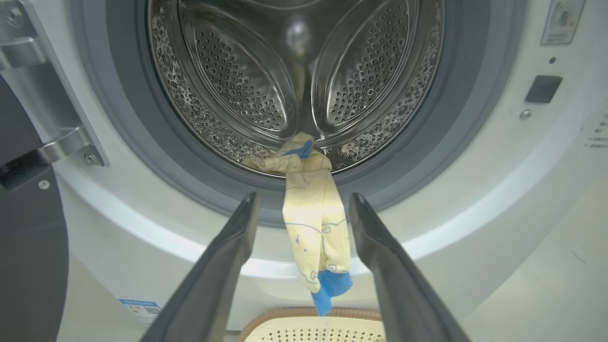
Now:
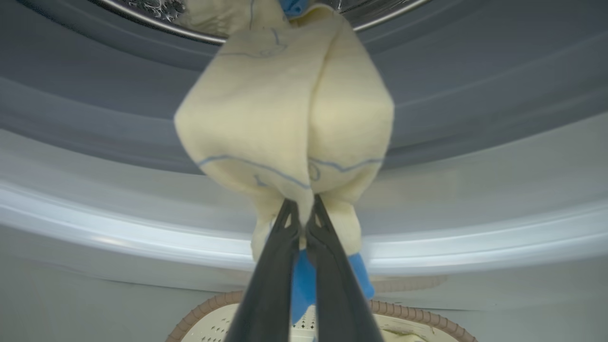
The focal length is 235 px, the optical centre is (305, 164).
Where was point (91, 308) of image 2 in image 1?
out of view
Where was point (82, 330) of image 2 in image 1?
out of view
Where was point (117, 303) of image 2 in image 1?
out of view
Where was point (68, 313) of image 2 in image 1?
out of view
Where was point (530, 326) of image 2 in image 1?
out of view
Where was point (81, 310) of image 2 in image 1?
out of view
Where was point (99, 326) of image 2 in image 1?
out of view
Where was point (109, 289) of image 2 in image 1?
out of view
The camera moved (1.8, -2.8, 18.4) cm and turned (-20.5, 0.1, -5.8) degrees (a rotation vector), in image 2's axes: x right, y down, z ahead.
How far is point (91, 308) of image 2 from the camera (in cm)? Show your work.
Match in image 1: out of view, so can't triangulate
Estimated depth ~ 31.2 cm
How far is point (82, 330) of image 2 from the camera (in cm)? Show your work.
Match in image 1: out of view, so can't triangulate
Estimated depth ~ 29.8 cm
